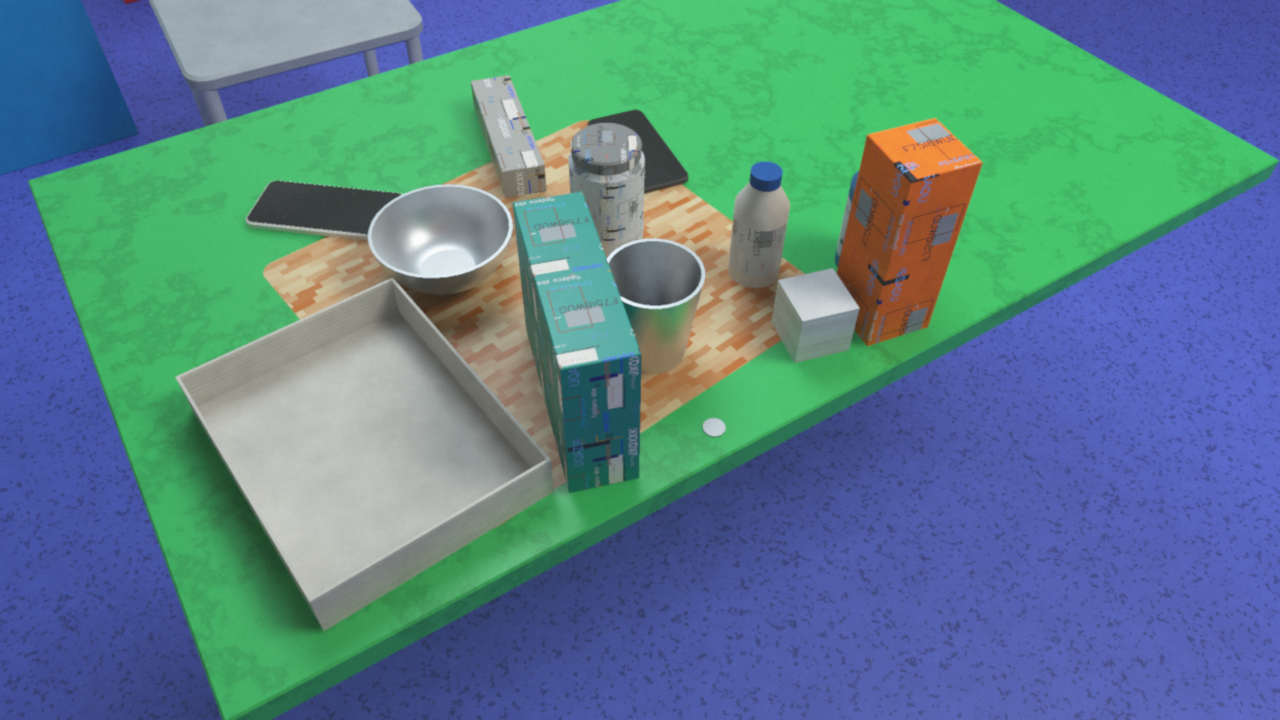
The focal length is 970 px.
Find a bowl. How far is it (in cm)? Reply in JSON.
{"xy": [441, 238], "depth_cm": 101.7}
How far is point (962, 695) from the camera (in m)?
1.438
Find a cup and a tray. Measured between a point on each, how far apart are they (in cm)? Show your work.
Cup: pixel (658, 285), depth ≈ 91.0 cm
Tray: pixel (365, 446), depth ≈ 84.1 cm
Difference in the image plane ≈ 29.3 cm
Depth difference = 91.0 - 84.1 = 6.9 cm
Distance = √(difference in the image plane² + depth difference²) = √(29.3² + 6.9²) = 30.1 cm
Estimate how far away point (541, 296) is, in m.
0.748
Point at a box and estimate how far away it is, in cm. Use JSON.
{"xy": [508, 137], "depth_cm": 109.0}
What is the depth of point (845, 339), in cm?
91.4
